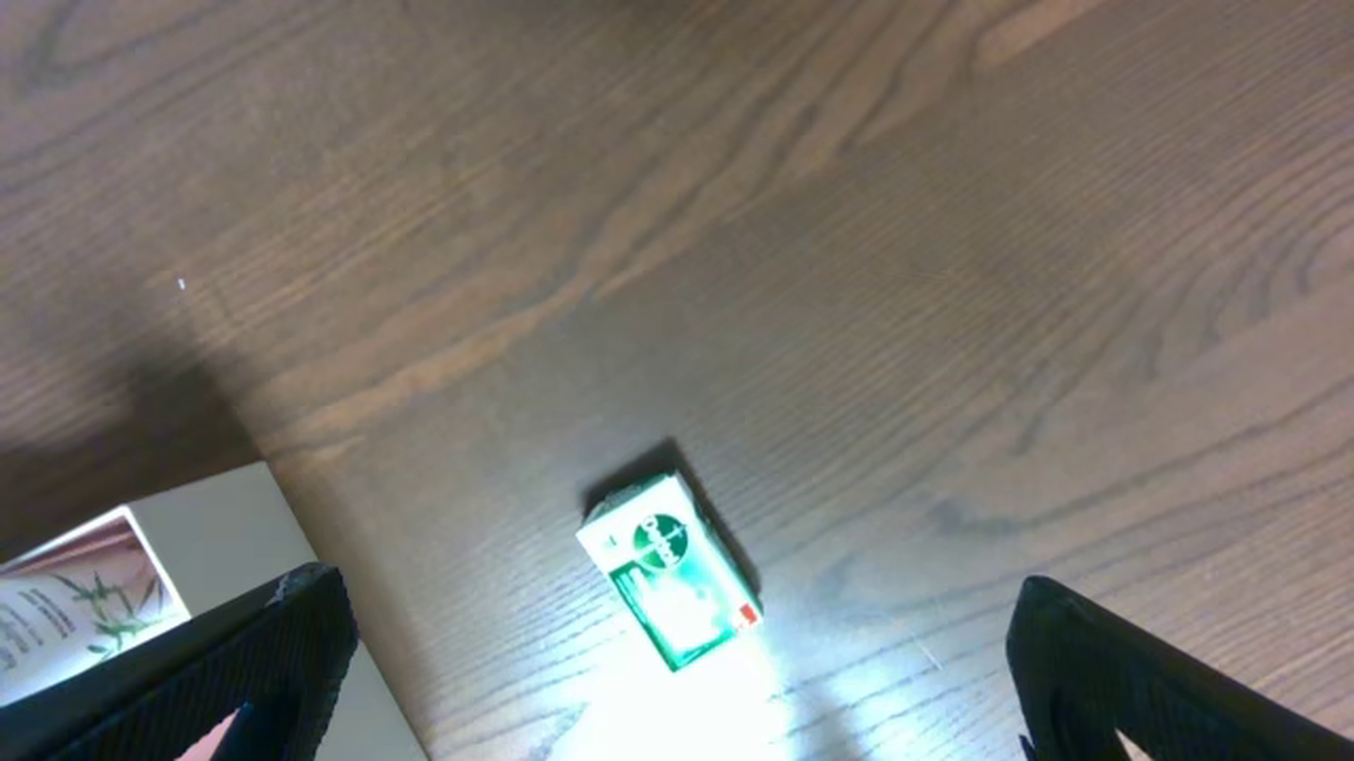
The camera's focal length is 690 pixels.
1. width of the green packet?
2 inches.
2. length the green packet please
3 inches.
